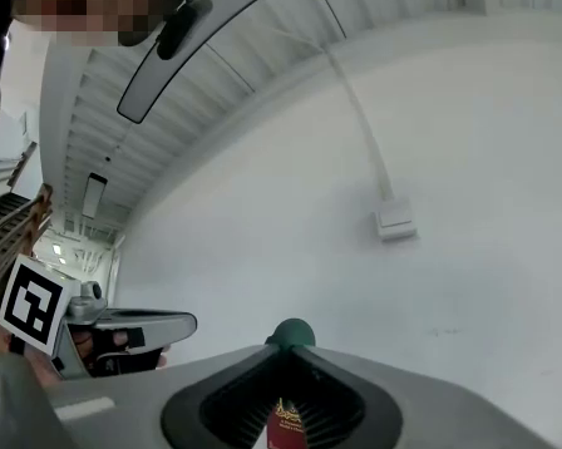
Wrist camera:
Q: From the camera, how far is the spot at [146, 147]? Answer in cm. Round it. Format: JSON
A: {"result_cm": 159}
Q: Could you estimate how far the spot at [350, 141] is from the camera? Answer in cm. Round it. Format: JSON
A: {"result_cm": 58}
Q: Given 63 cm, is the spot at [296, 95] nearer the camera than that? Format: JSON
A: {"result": false}
